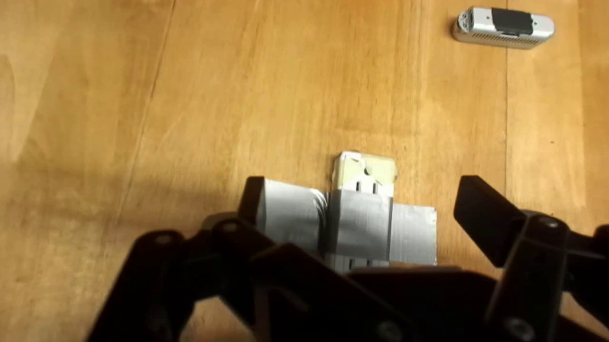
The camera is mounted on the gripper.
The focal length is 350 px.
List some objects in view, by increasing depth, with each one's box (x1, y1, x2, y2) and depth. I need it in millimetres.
- silver duct tape: [322, 190, 393, 260], 255 mm
- silver duct tape: [256, 179, 327, 250], 279 mm
- silver duct tape: [389, 204, 437, 265], 287 mm
- silver black electronic device: [452, 7, 555, 49], 313 mm

